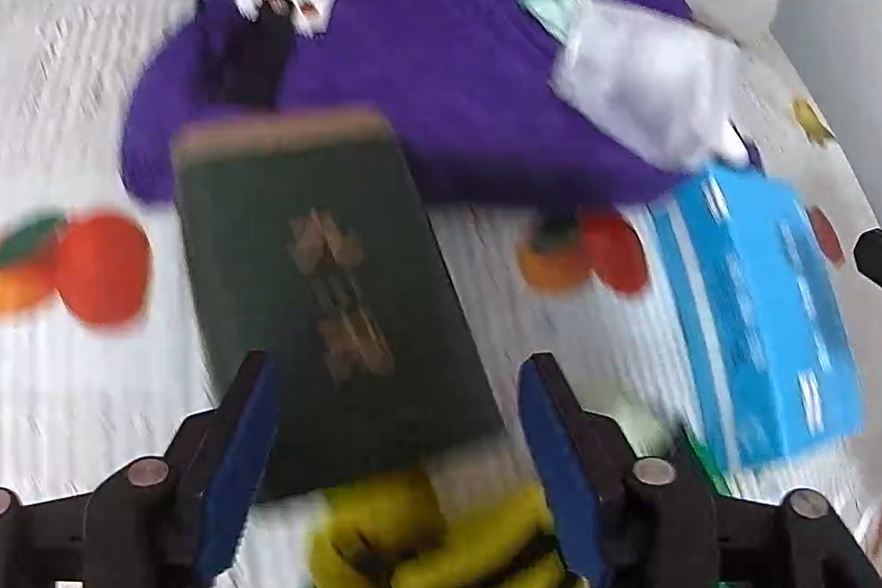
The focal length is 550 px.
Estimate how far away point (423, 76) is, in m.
0.29
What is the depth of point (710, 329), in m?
0.25
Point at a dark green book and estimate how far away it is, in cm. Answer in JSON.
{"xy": [311, 251], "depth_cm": 16.1}
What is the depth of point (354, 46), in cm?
28.8
